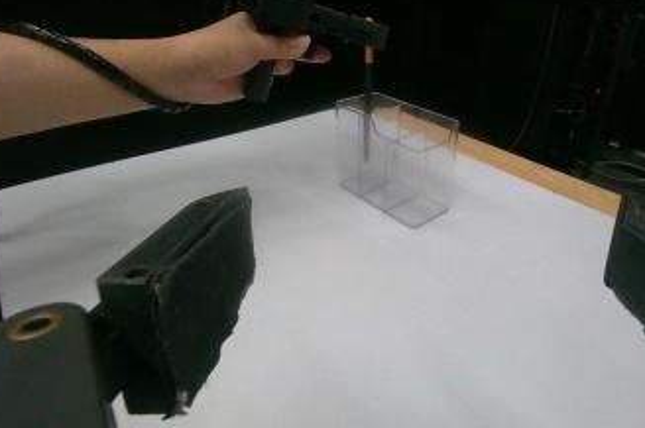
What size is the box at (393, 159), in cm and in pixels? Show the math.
Real span ≈ 12.3 cm
Edge pixels: (388, 212), (399, 101)
Span in the image = √((399 − 388)² + (212 − 101)²) = 112 px
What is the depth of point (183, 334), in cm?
6.7
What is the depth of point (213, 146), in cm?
59.3
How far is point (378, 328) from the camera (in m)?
0.32
